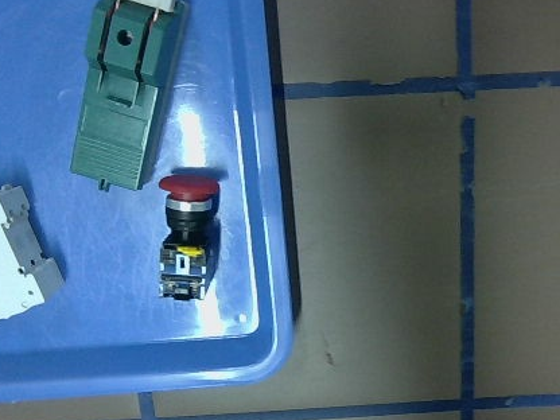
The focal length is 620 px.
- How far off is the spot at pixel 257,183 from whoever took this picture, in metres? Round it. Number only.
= 0.41
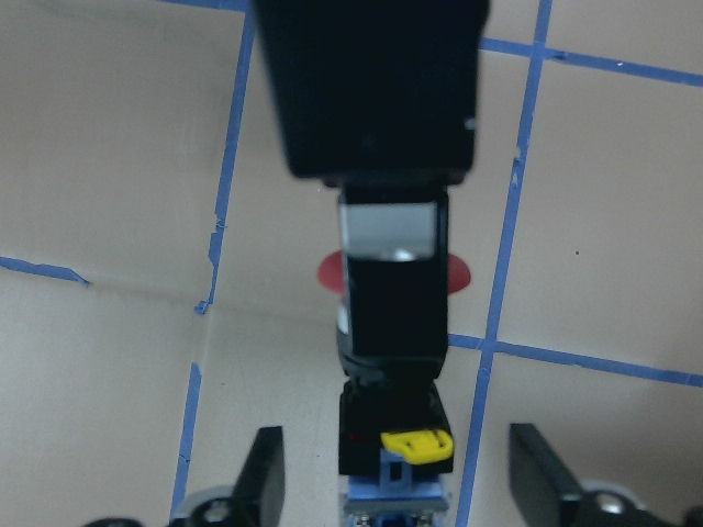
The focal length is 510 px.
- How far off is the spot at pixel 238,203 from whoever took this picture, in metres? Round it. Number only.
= 0.42
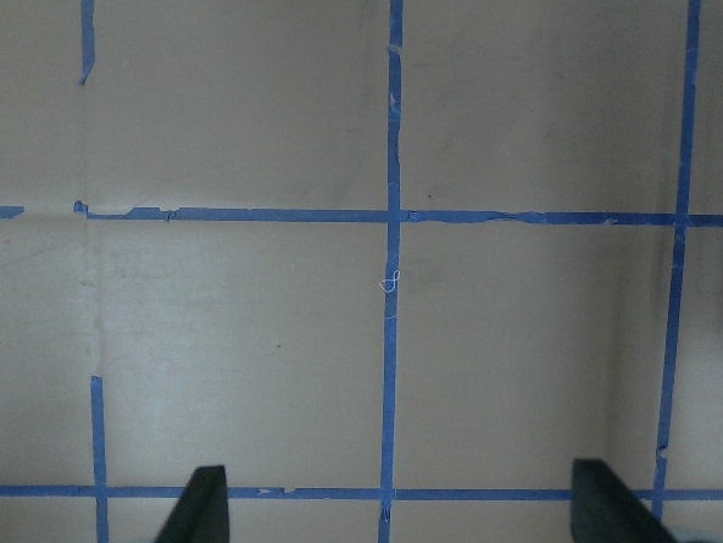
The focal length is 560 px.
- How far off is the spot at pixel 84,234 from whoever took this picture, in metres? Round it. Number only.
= 0.46
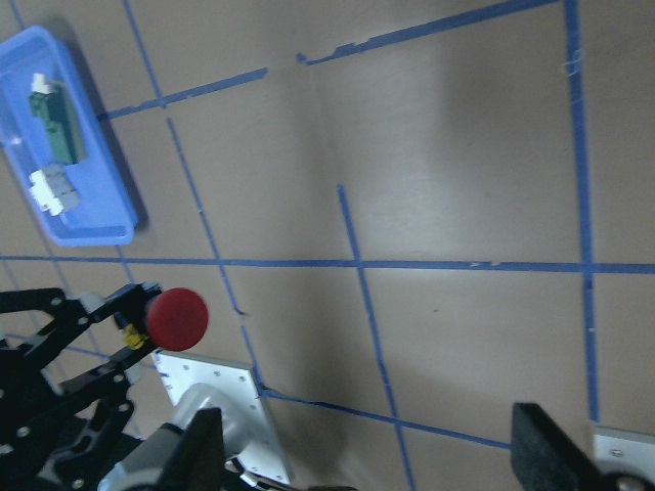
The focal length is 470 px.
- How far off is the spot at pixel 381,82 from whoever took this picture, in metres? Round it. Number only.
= 0.47
